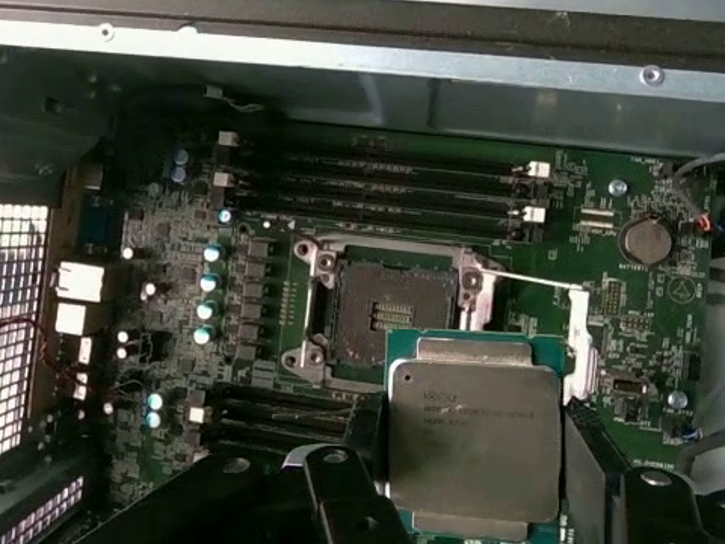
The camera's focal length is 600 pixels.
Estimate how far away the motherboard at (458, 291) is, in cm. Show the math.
Actual span: about 29.4 cm
Edge pixels: (118, 314), (705, 275)
Span in the image = sqrt((705 - 118)^2 + (314 - 275)^2) = 588 px
Distance from the camera = focal length * actual span / span in the image = 600 * 29.4 / 588 = 30.0 cm
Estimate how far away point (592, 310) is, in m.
0.288
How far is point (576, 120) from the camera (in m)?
0.235
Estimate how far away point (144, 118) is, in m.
0.315
